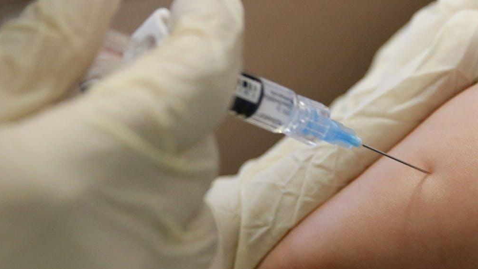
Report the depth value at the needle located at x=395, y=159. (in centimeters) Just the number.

18.2

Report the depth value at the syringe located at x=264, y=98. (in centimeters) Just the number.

17.2

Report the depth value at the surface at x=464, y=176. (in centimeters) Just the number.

17.3

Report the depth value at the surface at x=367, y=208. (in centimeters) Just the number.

18.2

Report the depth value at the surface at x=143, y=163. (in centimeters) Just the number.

14.6

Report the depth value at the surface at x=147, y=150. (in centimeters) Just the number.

14.5

